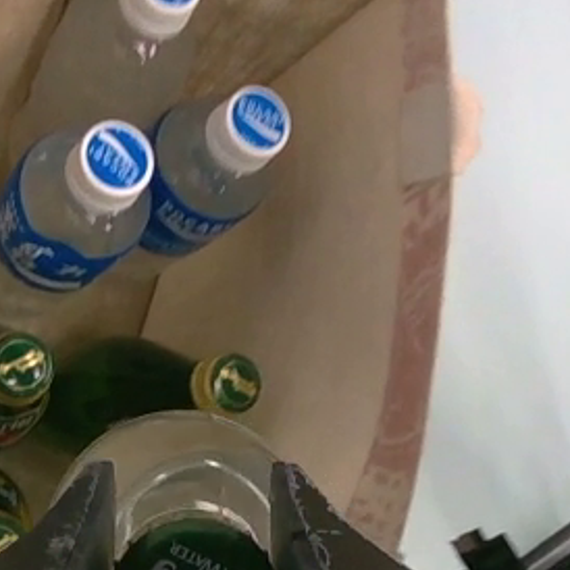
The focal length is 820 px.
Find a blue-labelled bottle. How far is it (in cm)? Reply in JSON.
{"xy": [67, 217], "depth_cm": 33.3}
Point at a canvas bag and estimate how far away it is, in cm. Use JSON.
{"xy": [321, 9], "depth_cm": 36.9}
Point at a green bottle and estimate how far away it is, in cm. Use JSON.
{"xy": [119, 379], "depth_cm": 39.4}
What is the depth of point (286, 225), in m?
0.42
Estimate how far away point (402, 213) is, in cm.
34.8
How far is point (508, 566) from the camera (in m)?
0.24
